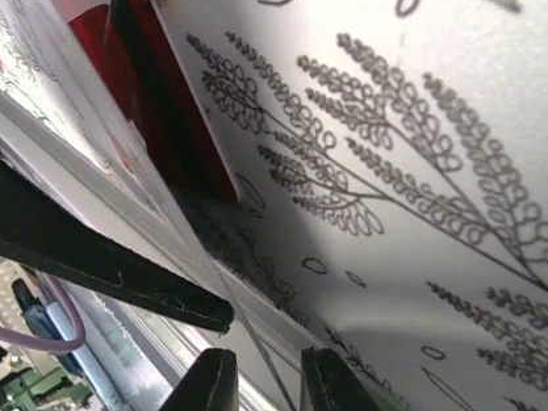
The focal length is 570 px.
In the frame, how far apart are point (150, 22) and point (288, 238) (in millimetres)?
36

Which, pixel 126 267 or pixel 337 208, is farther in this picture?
pixel 126 267

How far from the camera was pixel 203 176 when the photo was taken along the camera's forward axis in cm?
9.4

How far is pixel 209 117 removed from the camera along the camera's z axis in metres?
0.080

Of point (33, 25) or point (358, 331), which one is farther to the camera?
point (33, 25)

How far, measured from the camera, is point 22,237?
3.77 inches

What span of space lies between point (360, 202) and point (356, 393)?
0.028 m

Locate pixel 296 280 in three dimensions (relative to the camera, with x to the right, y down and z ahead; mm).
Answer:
(3, 11, 87)

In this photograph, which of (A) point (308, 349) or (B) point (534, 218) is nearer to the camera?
(B) point (534, 218)

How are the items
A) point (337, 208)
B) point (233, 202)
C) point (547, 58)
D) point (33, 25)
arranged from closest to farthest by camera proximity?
point (547, 58), point (337, 208), point (233, 202), point (33, 25)

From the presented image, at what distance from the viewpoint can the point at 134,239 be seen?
0.562 ft

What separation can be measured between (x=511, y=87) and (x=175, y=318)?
85 mm

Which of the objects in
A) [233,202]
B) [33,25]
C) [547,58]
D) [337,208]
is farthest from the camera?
[33,25]

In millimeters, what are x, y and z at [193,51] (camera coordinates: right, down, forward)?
(-11, -20, 73)

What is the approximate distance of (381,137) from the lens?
0.172ft

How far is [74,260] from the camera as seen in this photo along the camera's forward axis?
0.323 feet

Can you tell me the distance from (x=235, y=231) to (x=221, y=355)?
0.020m

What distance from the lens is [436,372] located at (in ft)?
0.222

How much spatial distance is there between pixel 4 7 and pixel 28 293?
71.2 cm

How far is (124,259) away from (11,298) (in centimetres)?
80.5

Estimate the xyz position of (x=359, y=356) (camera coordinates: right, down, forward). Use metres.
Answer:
(0.012, 0.022, 0.083)

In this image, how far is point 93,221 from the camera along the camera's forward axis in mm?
202

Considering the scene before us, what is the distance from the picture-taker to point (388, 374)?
0.259ft
